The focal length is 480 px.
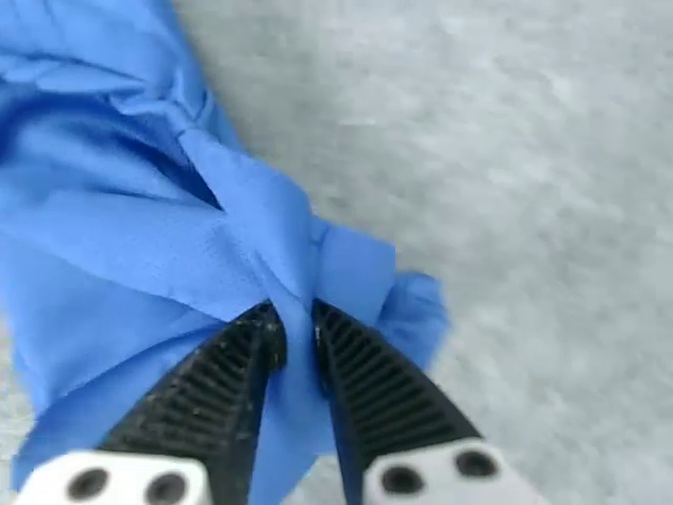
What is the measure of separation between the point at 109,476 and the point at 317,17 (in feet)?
0.460

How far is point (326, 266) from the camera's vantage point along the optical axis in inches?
5.91

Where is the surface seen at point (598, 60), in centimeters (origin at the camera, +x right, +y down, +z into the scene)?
(9.2, -6.4, 16.4)

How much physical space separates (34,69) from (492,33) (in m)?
0.144

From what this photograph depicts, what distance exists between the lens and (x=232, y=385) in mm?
98

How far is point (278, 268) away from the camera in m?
0.133

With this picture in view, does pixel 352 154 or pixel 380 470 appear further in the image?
pixel 352 154

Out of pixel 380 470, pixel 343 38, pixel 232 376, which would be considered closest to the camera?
pixel 380 470

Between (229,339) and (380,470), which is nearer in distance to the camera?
(380,470)

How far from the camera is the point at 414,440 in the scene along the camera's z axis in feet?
0.278

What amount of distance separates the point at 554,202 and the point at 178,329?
5.45 inches

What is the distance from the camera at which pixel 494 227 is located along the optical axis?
0.178 m

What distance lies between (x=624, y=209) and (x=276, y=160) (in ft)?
0.426

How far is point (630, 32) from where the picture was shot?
16.2 cm

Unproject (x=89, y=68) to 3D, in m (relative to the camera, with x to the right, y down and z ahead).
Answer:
(-0.071, -0.052, 0.141)

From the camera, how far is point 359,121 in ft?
0.544

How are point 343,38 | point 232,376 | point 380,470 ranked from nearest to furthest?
1. point 380,470
2. point 232,376
3. point 343,38

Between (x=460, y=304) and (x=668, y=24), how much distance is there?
0.396 feet

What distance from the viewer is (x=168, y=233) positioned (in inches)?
5.37

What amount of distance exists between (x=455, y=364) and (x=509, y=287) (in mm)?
38

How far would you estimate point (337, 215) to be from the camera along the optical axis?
17.5cm

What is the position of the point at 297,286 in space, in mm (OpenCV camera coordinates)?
(-9, 11, 133)

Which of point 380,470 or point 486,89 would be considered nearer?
point 380,470
